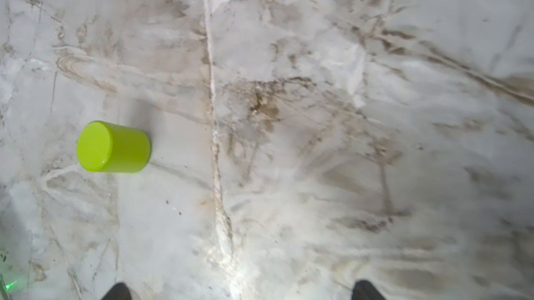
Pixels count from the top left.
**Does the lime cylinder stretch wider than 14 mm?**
yes

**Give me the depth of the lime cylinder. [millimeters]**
197

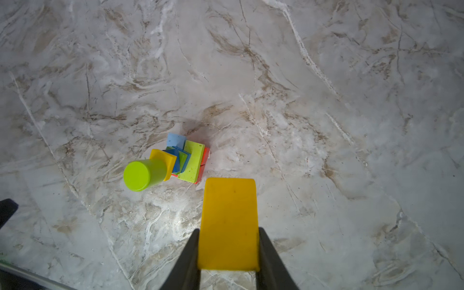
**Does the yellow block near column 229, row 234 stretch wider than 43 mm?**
no

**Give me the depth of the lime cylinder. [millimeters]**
166

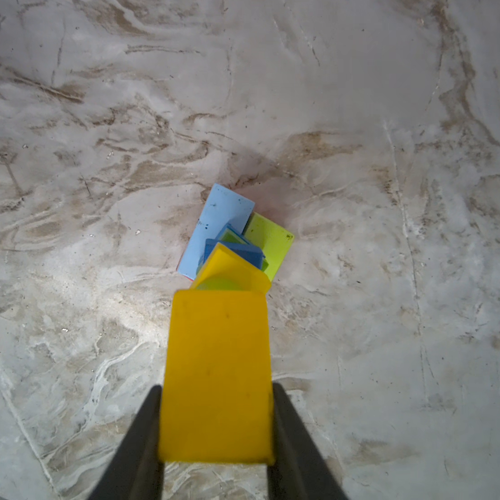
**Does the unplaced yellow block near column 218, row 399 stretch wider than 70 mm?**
no

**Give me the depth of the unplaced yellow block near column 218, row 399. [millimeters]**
80

